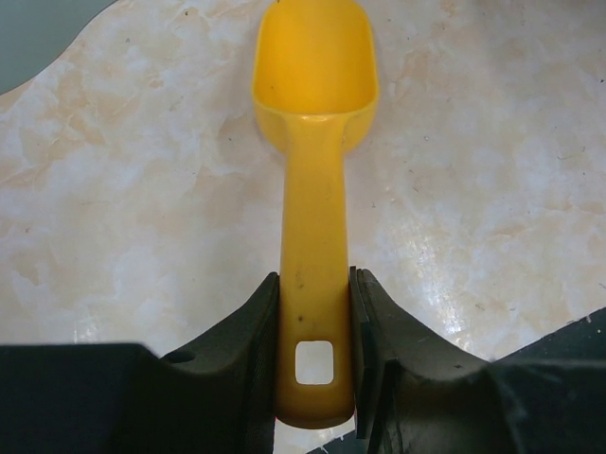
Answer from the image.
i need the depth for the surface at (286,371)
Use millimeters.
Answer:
111 mm
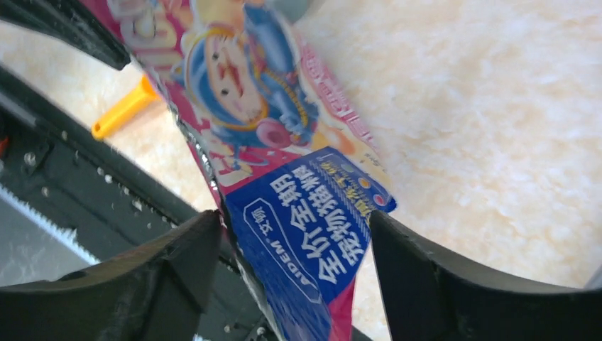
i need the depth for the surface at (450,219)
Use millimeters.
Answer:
438 mm
